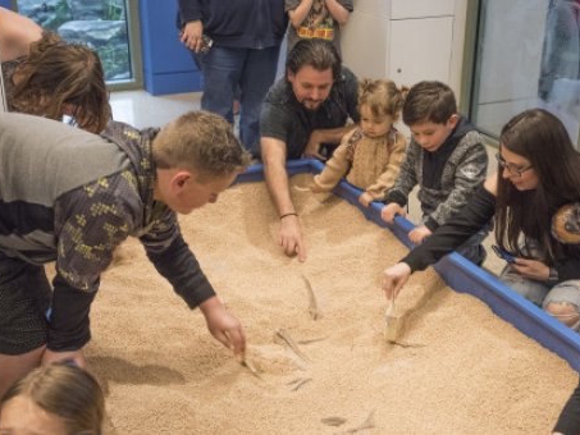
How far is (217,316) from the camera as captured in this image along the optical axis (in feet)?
5.89

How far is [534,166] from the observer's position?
70.8 inches

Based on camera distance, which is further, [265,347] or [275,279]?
[275,279]

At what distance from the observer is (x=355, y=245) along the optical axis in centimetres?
252

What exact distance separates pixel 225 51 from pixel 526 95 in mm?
1863

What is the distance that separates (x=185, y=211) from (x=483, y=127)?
129 inches

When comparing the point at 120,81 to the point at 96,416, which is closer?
the point at 96,416

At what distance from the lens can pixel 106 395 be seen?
5.92 feet

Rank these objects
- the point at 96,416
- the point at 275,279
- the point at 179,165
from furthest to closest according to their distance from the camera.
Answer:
the point at 275,279 > the point at 179,165 > the point at 96,416

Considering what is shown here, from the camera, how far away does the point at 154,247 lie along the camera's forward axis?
5.71ft

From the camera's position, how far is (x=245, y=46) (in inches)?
129

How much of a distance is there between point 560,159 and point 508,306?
40 cm

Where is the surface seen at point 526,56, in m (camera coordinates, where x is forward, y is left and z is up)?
(4.17, -1.30, 0.88)

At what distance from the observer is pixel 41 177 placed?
1392 millimetres

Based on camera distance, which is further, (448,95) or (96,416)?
(448,95)

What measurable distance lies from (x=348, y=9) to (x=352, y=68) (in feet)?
1.07

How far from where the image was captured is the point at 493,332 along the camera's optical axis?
75.4 inches

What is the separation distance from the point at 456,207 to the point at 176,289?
0.88 m

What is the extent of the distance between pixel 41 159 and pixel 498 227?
1183mm

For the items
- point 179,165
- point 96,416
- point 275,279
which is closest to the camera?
point 96,416

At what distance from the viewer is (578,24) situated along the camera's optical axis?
12.4ft

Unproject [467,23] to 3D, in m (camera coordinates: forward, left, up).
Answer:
(4.10, -0.95, 1.04)

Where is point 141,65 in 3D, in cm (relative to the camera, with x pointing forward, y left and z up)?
(557, 106, 108)
